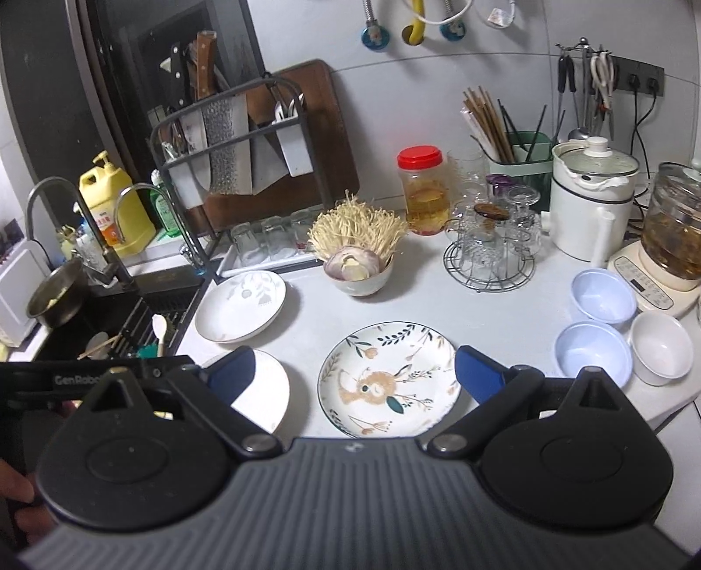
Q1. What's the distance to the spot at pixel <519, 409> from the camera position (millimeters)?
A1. Somewhere near 67 mm.

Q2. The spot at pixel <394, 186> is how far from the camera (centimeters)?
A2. It's 71.5 cm away.

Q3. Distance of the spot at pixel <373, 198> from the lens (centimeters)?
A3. Maybe 73.6 cm.

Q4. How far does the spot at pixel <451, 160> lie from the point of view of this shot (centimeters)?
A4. 59.6 cm, roughly.

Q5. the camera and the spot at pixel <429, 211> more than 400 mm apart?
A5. yes

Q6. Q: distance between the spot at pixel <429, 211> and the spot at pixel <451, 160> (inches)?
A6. Around 4.5 in.

